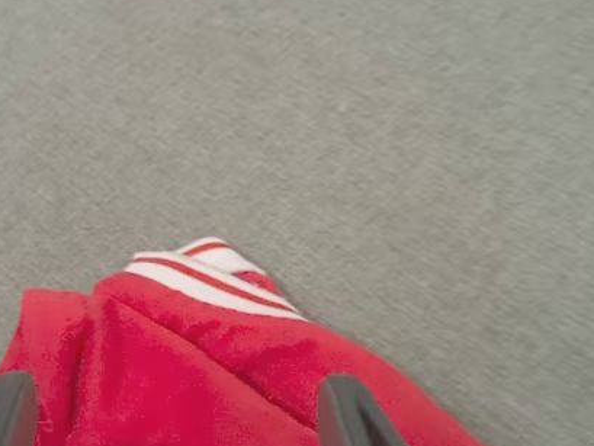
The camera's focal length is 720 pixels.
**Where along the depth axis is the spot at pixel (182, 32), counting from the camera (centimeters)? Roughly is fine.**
Roughly 32 cm from the viewpoint.

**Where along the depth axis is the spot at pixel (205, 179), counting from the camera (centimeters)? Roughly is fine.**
Roughly 27 cm from the viewpoint.

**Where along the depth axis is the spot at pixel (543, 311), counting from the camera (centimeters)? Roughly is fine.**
Roughly 22 cm from the viewpoint.

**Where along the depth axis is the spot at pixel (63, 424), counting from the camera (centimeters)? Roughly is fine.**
Roughly 18 cm from the viewpoint.

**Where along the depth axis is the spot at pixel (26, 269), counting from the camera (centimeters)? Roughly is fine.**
Roughly 26 cm from the viewpoint.

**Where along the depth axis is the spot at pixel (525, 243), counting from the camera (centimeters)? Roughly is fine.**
Roughly 24 cm from the viewpoint.

